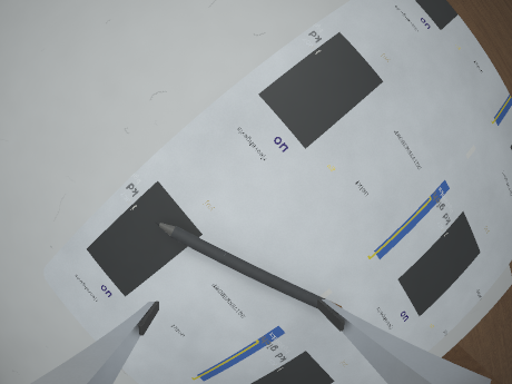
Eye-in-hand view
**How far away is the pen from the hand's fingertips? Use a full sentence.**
Measured from the fingertips, the pen is 30 mm away.

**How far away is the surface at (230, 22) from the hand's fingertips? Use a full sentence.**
Measured from the fingertips, the surface at (230, 22) is 175 mm away.

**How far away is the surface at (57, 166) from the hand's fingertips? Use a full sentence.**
Measured from the fingertips, the surface at (57, 166) is 158 mm away.

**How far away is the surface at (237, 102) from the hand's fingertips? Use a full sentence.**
Measured from the fingertips, the surface at (237, 102) is 118 mm away.

